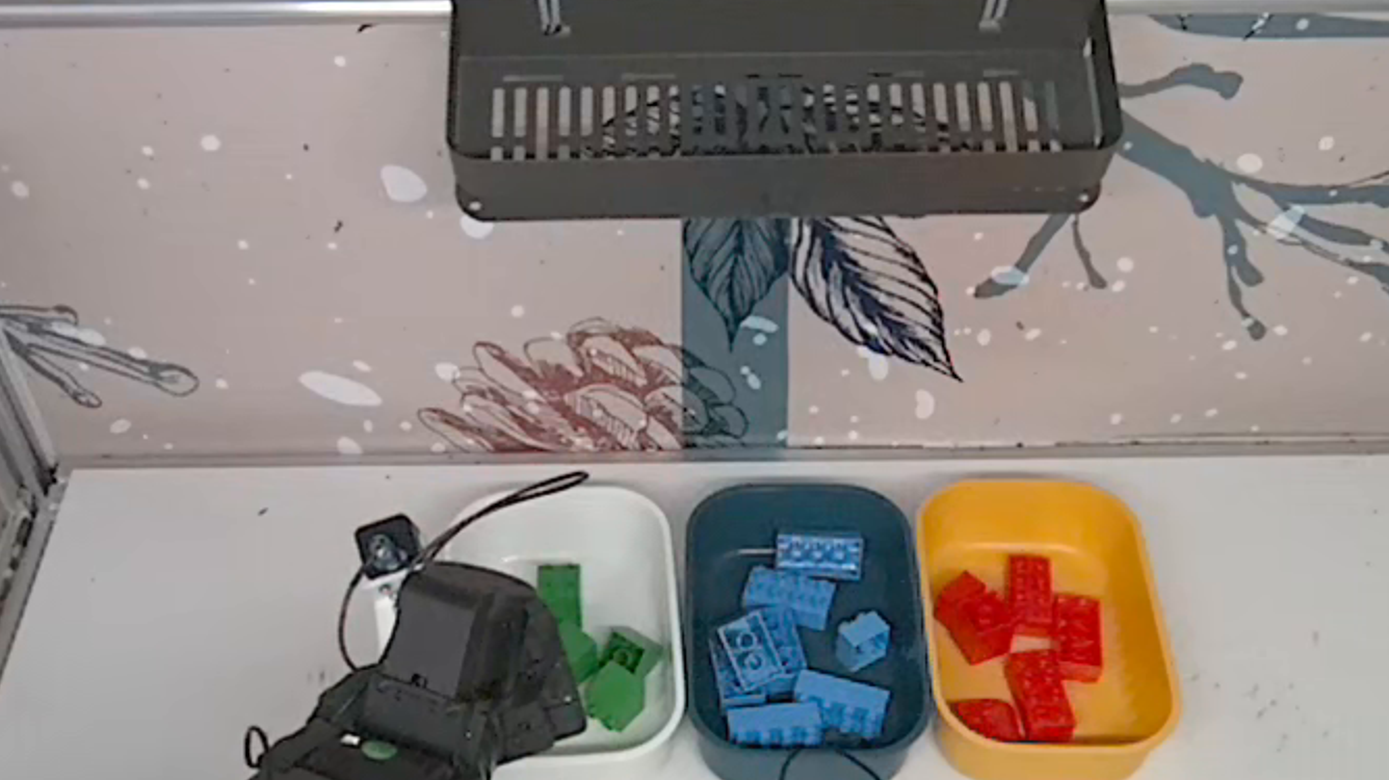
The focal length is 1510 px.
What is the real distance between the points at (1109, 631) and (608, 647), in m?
0.365
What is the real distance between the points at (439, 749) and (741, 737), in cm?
36.1
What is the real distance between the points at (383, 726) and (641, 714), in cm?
37.9
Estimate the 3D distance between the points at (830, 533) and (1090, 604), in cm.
20.0
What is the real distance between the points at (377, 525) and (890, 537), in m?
0.437
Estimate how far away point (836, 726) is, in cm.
105.3
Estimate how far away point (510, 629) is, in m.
0.718
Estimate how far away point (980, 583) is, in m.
1.117
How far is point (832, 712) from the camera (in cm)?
104.6
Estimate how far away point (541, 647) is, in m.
0.852
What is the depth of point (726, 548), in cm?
113.3
